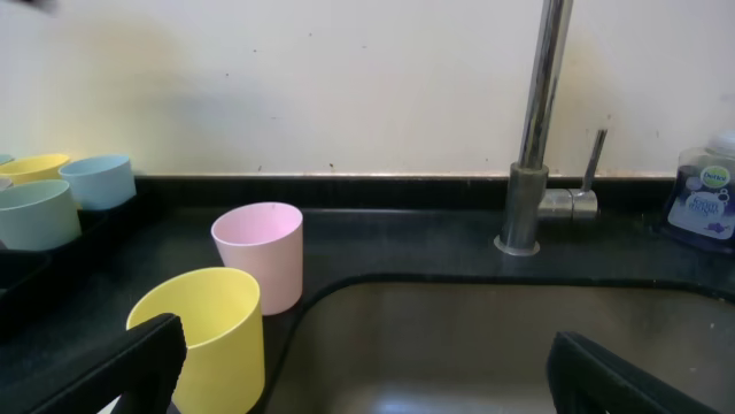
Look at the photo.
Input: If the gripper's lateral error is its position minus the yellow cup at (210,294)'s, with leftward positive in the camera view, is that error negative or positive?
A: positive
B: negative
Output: B: negative
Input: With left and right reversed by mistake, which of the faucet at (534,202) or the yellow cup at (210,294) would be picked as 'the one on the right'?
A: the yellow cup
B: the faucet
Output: A: the yellow cup
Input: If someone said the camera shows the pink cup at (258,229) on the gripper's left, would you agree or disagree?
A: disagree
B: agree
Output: B: agree
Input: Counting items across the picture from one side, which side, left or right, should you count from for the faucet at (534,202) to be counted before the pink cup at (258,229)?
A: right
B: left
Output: A: right
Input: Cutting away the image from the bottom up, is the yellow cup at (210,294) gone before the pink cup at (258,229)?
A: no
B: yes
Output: B: yes
